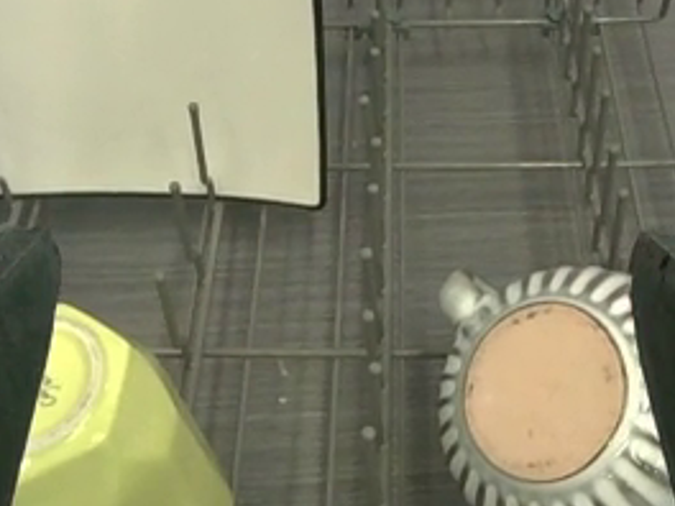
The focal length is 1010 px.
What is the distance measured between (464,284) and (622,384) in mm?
83

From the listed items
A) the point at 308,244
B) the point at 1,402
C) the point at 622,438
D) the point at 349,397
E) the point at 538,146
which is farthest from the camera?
the point at 538,146

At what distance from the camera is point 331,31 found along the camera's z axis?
0.61m

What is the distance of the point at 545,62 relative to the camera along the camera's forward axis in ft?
1.95

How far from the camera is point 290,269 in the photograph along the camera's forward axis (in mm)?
512

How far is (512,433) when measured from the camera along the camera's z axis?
13.16 inches

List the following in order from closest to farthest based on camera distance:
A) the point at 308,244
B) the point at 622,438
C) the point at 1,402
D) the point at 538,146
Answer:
1. the point at 1,402
2. the point at 622,438
3. the point at 308,244
4. the point at 538,146

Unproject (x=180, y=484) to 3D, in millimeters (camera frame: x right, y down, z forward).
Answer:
(-52, 75, 344)

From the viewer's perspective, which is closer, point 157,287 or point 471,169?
point 157,287

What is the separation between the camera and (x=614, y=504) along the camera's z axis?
1.046 ft

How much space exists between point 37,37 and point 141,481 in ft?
0.68

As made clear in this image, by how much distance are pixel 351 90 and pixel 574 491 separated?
1.032 feet

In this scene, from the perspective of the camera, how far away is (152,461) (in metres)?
0.32

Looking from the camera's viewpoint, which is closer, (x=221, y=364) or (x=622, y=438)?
(x=622, y=438)

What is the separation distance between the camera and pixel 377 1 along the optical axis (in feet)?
1.95

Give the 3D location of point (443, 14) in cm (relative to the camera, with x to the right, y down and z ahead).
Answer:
(6.7, -15.1, 62.0)

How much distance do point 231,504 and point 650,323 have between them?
0.960 ft

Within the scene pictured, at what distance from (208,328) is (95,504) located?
186 millimetres

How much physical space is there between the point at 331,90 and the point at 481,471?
29.6 cm

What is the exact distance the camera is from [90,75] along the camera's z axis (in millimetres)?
442

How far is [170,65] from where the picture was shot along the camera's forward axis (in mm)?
436

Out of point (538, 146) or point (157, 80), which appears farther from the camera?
point (538, 146)

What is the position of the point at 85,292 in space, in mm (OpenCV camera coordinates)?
(-124, 19, 507)
